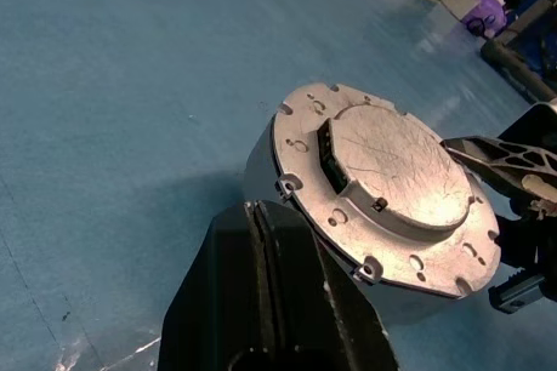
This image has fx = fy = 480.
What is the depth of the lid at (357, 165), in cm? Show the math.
True size ≈ 8.8 cm
Endpoints: (290, 93), (476, 291)
Size in pixels = √((476 - 290)² + (291 - 93)²) = 272 px
Distance from the camera = focal length · true size / size in pixels = 480 · 8.8 / 272 = 15.5 cm
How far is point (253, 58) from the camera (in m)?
0.33
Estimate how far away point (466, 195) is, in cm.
16.3
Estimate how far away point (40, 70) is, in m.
0.20
